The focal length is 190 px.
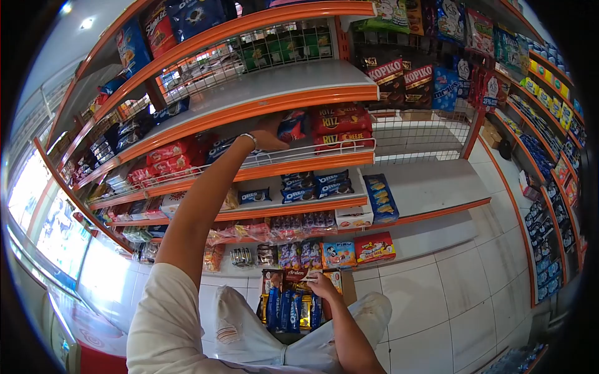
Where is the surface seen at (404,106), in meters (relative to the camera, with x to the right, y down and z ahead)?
(0.361, -0.297, 0.544)

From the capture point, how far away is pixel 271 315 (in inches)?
24.05

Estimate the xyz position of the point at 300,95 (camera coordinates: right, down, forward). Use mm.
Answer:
(2, -213, 384)

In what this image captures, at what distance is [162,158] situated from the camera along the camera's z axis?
1.719ft

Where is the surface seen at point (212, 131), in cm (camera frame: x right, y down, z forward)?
(-39.4, -27.5, 77.5)

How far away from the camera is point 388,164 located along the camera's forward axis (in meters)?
1.031

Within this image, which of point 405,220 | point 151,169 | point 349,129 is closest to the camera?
point 349,129

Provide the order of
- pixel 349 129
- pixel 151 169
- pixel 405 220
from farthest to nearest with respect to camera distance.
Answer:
pixel 405 220 > pixel 151 169 > pixel 349 129

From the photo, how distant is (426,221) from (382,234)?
0.271 meters

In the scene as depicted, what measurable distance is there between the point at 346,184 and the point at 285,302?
19.80 inches

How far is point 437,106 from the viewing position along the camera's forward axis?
0.543 meters

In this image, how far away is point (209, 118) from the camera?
15.93 inches

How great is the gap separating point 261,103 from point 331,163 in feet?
0.824

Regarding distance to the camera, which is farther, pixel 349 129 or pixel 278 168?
pixel 278 168

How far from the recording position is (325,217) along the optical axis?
2.698 ft

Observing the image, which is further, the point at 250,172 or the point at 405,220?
the point at 405,220

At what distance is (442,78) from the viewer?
1.543 feet

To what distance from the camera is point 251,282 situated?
3.479ft

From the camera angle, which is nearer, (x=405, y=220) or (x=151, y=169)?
(x=151, y=169)

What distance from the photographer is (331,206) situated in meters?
0.697

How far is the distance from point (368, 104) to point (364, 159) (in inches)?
7.95

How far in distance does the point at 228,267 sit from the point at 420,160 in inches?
53.59

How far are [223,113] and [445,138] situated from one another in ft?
3.738
